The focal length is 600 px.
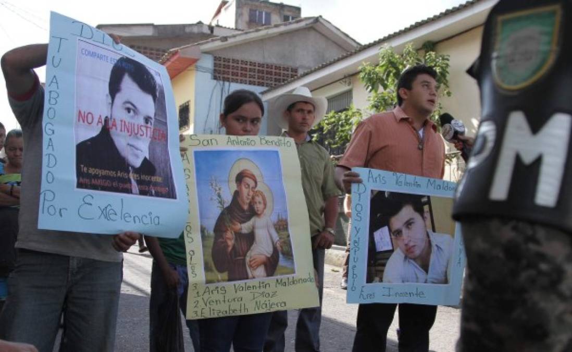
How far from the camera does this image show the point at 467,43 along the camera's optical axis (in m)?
10.9

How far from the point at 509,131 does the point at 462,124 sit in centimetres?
223

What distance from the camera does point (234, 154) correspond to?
10.1ft

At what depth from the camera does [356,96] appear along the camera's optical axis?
14.6 metres

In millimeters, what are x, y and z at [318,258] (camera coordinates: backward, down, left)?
(-4031, 554, -219)

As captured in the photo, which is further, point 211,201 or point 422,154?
point 422,154

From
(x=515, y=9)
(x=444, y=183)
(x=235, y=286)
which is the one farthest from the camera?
(x=444, y=183)

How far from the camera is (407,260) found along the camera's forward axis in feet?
10.9

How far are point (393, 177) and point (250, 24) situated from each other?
32.1 m

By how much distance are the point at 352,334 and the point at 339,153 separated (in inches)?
403

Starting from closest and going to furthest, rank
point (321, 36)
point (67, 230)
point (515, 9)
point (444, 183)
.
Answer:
1. point (515, 9)
2. point (67, 230)
3. point (444, 183)
4. point (321, 36)

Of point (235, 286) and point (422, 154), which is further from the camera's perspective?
point (422, 154)

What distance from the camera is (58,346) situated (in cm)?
480

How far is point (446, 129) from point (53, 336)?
2.27 m

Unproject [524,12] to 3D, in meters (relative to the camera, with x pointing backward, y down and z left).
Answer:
(-1.38, -0.38, -0.55)

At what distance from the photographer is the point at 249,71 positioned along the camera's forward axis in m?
21.1

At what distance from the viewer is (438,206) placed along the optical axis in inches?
136

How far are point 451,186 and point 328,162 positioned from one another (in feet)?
3.53

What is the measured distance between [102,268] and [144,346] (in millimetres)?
2500

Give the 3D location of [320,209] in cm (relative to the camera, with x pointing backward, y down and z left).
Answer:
(-415, 23, -24)

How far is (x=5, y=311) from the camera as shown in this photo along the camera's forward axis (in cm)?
246

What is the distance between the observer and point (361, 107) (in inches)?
559

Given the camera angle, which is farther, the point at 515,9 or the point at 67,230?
the point at 67,230
